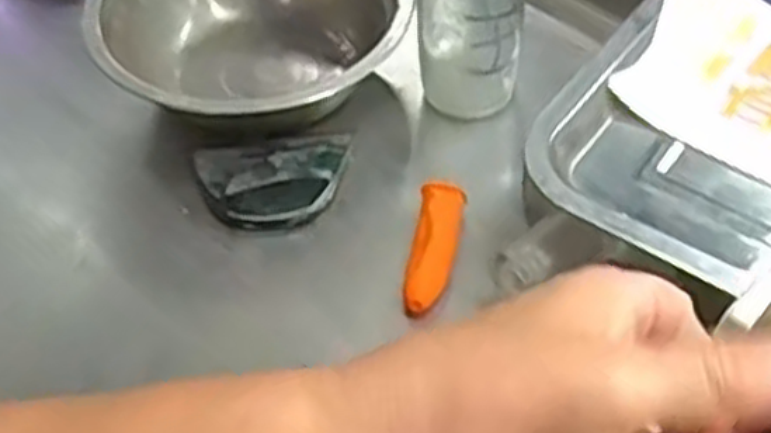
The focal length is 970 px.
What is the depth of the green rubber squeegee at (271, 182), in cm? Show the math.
Edge pixels: (195, 175), (349, 155)
Real span ≈ 7.8 cm
Apparent span = √((349 − 195)² + (175 − 155)²) = 155 px
Distance = focal length × real span ÷ apparent span = 970 × 7.8 ÷ 155 = 48.8 cm
